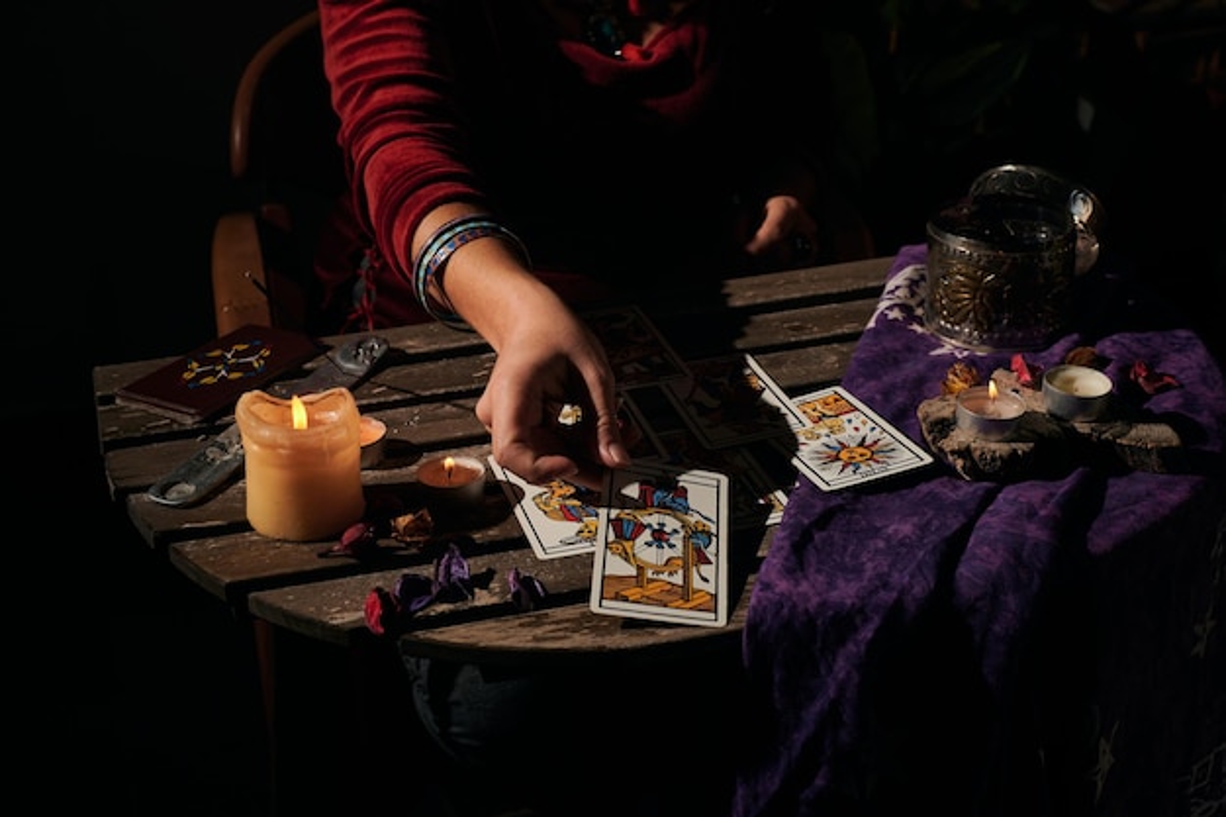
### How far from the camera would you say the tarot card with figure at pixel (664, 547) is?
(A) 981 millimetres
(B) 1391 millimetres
A

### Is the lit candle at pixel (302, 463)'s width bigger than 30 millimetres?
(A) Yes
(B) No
A

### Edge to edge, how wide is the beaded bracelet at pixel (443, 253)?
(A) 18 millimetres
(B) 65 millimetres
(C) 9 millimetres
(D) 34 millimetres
B

